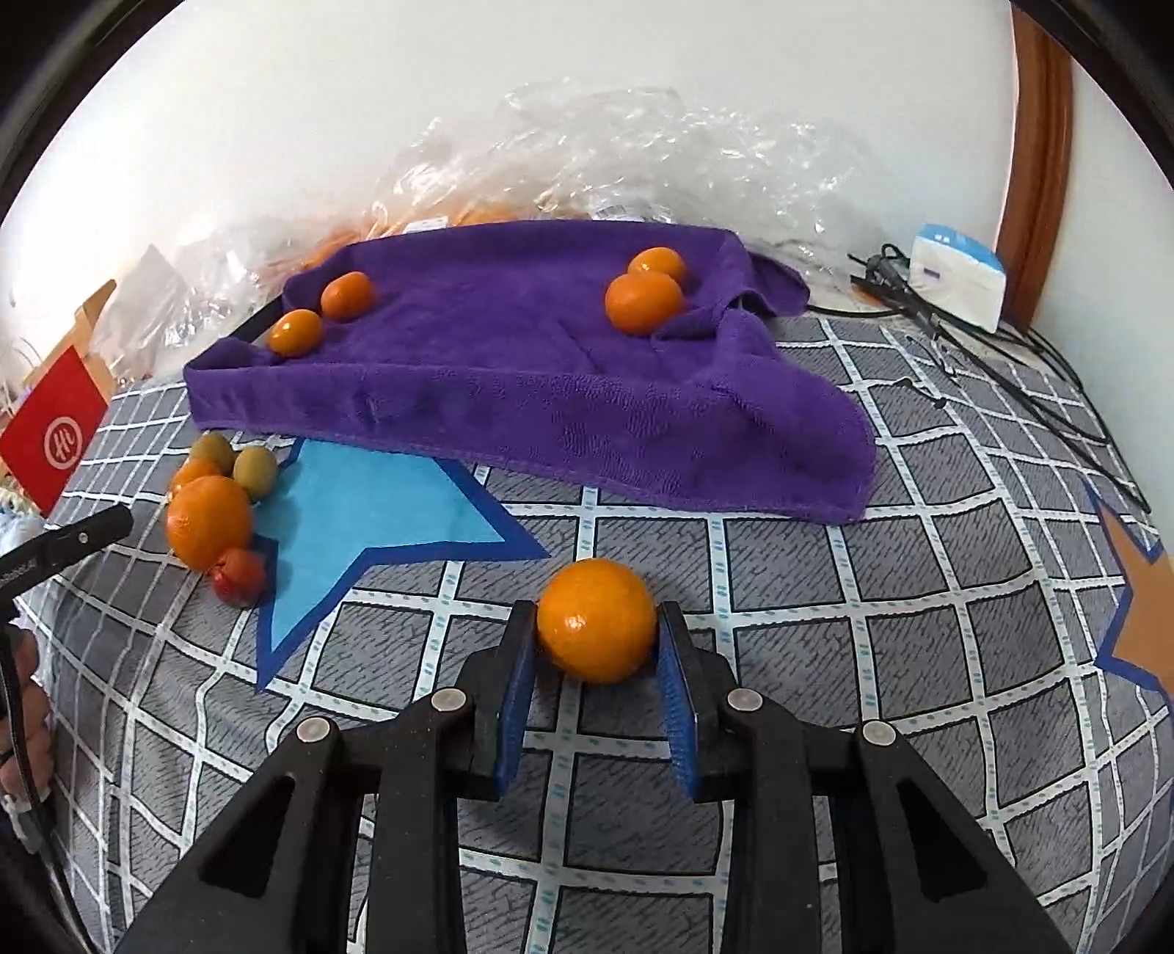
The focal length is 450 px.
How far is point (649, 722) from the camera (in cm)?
10.5
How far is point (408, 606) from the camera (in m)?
0.132
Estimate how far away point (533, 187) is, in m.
0.337
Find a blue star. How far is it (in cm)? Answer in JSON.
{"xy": [344, 511], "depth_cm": 16.0}
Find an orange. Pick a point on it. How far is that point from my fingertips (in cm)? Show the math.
Where the fingertips would meet: at (600, 624), depth ≈ 12.9 cm
Orange: at (596, 610), depth ≈ 10.3 cm
Ahead = object depth − fingertip depth = 10.3 − 12.9 = -2.6 cm
Right of the fingertips ≈ -0.1 cm
Down from the fingertips ≈ -1.1 cm
Total distance = √(ahead² + right² + down²) = √((-2.6)² + (-0.1)² + (-1.1)²) = 2.8 cm
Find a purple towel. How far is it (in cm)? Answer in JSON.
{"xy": [486, 352], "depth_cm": 21.5}
